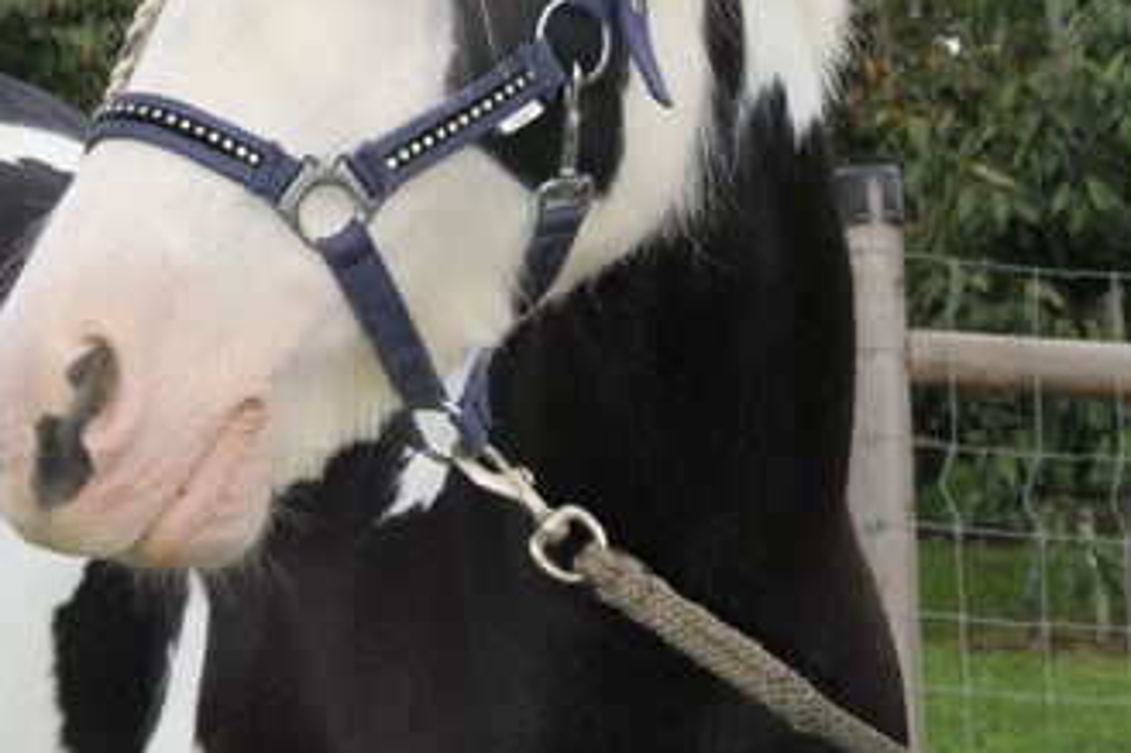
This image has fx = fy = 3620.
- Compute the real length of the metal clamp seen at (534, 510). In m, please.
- About 0.11 m
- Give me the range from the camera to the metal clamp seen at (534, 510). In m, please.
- About 2.48 m
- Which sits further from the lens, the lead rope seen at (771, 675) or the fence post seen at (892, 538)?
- The fence post
